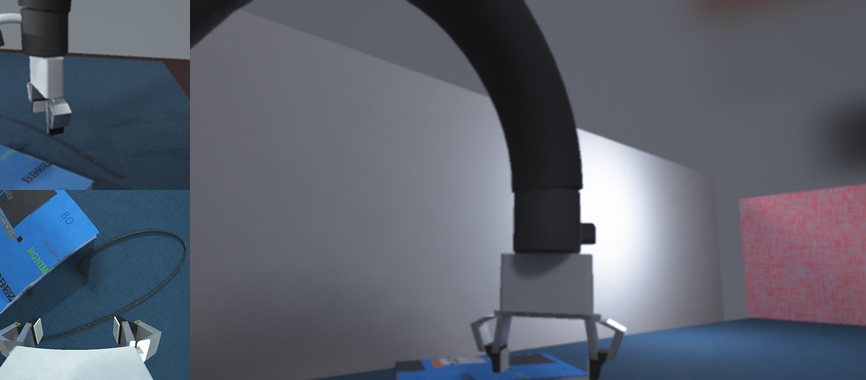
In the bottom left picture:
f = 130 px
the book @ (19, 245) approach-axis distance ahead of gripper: 22 mm
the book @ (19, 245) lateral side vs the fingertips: left
